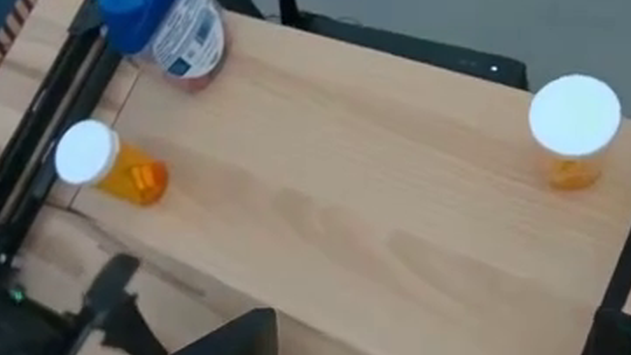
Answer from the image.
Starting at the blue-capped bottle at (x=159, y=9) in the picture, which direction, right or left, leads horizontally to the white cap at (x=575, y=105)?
Right

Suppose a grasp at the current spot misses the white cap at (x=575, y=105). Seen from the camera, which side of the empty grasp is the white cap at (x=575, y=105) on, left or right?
Right

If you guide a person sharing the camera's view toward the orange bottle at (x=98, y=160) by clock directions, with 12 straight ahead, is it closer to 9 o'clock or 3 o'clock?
9 o'clock

